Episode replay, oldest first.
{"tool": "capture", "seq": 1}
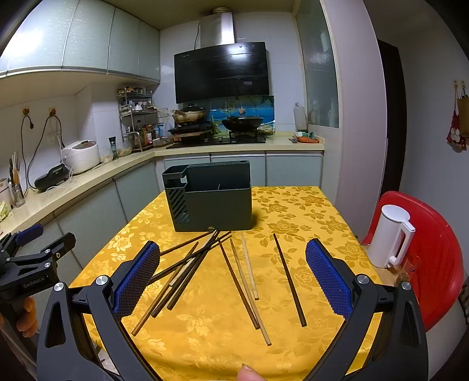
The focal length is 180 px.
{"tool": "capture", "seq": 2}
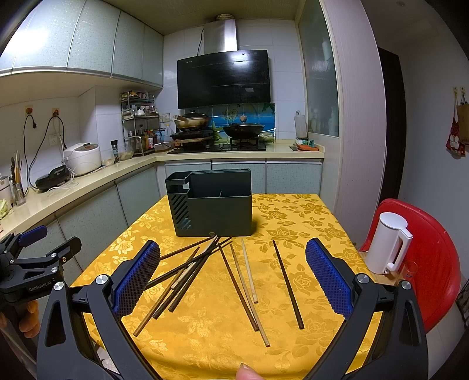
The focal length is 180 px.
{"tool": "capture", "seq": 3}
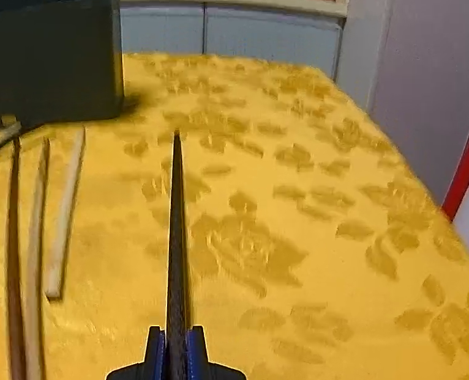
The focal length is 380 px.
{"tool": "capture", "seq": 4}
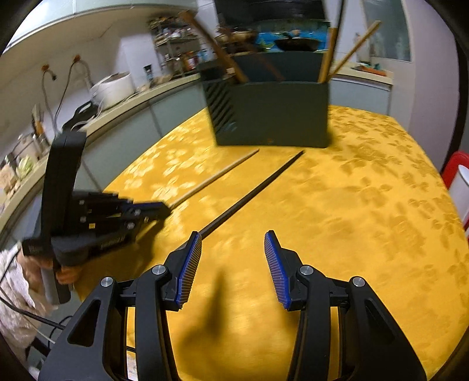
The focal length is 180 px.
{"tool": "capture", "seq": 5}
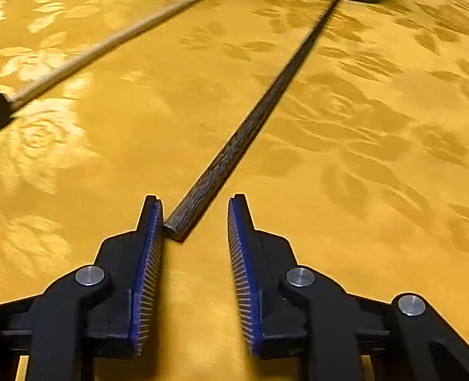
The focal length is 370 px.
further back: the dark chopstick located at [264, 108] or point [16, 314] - The dark chopstick located at [264, 108]
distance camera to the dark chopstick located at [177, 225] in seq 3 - 8 in
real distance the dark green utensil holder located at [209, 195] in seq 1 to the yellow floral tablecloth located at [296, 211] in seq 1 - 11 in
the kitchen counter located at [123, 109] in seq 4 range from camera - 24 in
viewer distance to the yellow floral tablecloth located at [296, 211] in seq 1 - 21 in
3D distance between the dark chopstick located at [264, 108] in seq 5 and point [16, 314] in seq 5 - 6 in
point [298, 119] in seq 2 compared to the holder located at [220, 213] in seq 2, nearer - The holder located at [220, 213] in seq 2
